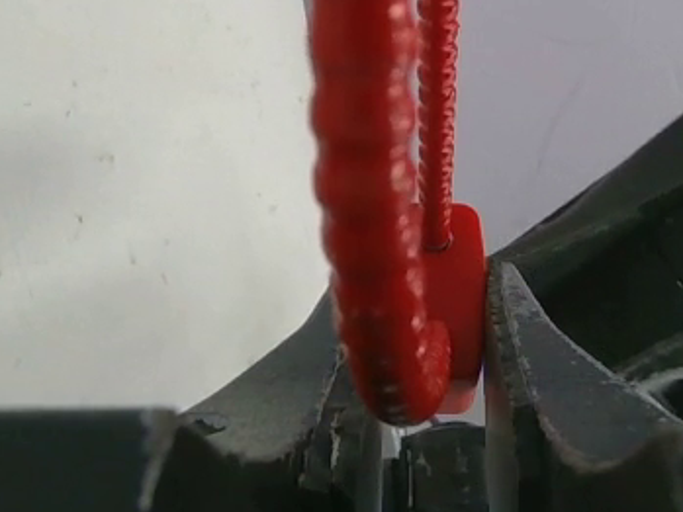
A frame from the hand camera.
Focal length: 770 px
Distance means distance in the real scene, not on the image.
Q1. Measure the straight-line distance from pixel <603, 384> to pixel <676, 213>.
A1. 14.9 cm

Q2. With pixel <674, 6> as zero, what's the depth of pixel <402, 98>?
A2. -62.2 cm

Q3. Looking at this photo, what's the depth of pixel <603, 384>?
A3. 8.4 cm

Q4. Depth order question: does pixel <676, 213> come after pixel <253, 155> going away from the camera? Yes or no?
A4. No

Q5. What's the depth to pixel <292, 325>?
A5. 58.3 cm

